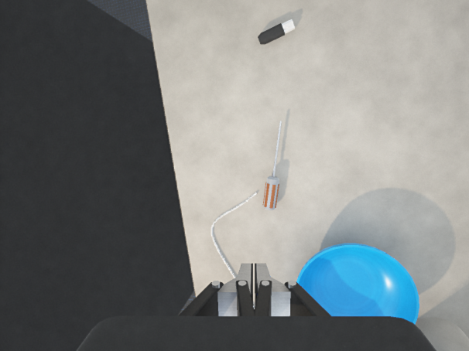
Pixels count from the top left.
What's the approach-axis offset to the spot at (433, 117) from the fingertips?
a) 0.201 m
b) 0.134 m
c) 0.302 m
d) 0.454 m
a)
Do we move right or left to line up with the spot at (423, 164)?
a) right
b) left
a)
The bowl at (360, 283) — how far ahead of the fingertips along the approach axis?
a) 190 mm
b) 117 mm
a)
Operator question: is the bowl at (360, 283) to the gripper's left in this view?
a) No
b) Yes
a)
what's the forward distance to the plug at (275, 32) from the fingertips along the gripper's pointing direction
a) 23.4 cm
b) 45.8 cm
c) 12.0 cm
a)
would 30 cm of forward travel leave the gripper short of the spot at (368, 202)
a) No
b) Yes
a)
